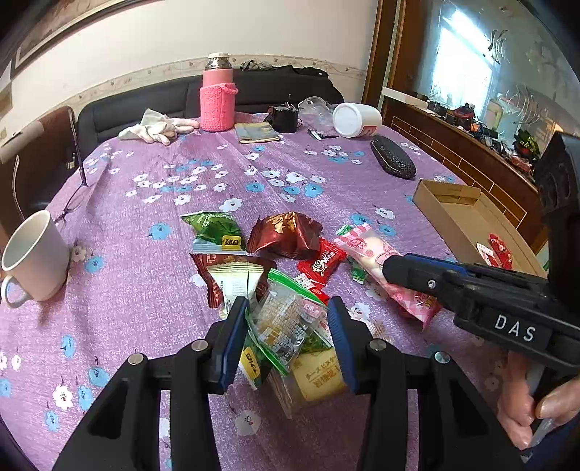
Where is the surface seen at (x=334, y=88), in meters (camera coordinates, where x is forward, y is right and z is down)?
(1.284, 0.325, -1.103)

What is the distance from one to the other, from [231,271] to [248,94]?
140.8 centimetres

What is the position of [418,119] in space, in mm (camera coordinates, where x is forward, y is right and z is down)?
(944, 721, -696)

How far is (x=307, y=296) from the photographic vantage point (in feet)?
0.40

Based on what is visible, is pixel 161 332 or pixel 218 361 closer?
pixel 218 361

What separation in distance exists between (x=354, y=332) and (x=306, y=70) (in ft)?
5.54

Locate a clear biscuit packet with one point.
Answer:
(286,319)

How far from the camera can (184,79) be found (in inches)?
39.40

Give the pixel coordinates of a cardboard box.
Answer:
(452,214)

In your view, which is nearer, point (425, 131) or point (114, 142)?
point (114, 142)

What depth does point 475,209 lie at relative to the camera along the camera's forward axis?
33.2cm

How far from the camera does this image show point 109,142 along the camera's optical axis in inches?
15.29

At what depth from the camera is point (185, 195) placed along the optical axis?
0.829 feet

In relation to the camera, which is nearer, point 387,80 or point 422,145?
point 422,145

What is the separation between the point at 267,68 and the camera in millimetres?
1159

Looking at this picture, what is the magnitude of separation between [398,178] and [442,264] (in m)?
0.28

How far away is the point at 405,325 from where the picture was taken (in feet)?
0.54

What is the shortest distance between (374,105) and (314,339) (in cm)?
175.3

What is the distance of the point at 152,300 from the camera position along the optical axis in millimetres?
157
